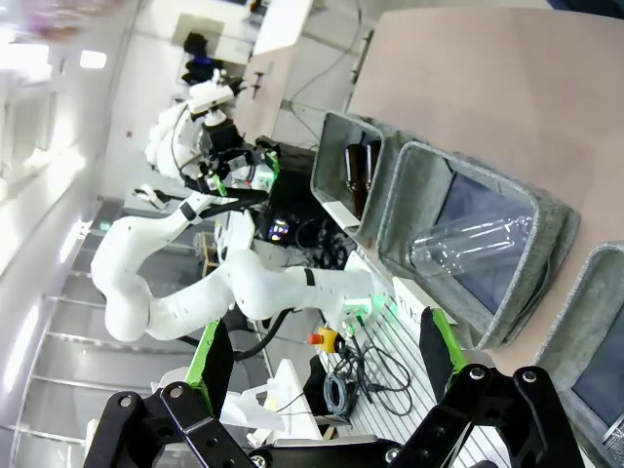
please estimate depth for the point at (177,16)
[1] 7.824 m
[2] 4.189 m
[2] 4.189 m
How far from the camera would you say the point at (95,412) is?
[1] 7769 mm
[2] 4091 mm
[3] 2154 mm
[3] 2154 mm
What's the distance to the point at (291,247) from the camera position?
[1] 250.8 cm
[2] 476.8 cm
[1] 250.8 cm
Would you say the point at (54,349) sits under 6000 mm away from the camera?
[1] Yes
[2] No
[1] Yes
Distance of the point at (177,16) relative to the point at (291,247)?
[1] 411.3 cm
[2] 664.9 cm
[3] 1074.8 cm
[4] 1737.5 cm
[1] 411.3 cm
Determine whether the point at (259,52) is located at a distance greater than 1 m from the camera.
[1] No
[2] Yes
[2] Yes
